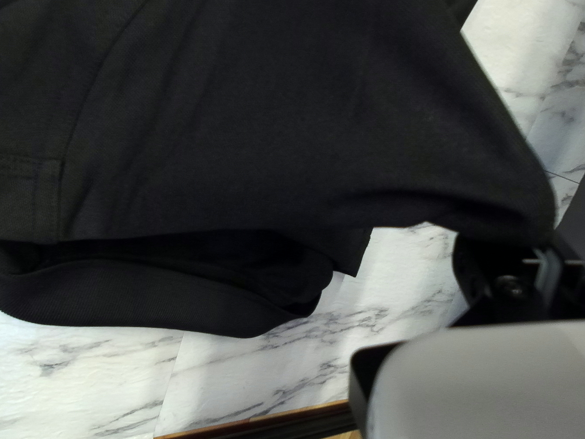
Operator: The surface at (201,50) is how far from the camera, in cm?
Robot: 20.3 cm
Operator: What distance separates the surface at (419,253) from the camera, in cm?
Robot: 43.0 cm
Operator: From the camera, how far is the surface at (180,160), in cm?
Robot: 20.4 cm
Operator: Is the surface at (310,323) nearer the camera than the surface at (477,379) is?
Robot: No
Operator: How far are the surface at (180,160) and the surface at (477,379) from each other, in cm?
Robot: 16.5 cm
Operator: i need the depth for the surface at (439,248)
In cm, please.
Robot: 44.4 cm
Operator: Kindly provide the distance between the surface at (137,192) and the surface at (439,248). In cm, please.
Robot: 32.0 cm
Operator: What's the depth of the surface at (137,192) in this frame, in cm?
Robot: 21.0 cm
